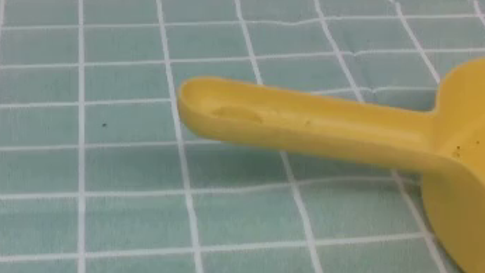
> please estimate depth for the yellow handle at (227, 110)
Maybe 34.3cm.
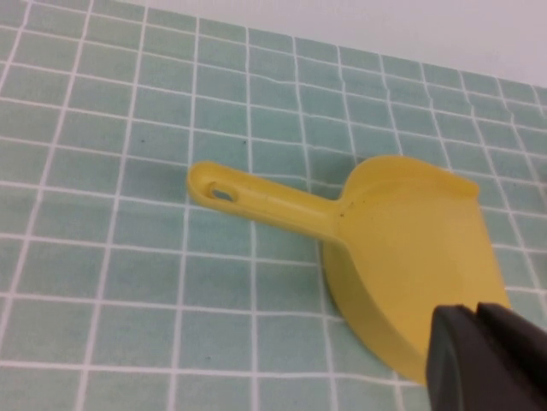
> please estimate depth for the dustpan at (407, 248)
Maybe 42.0cm.
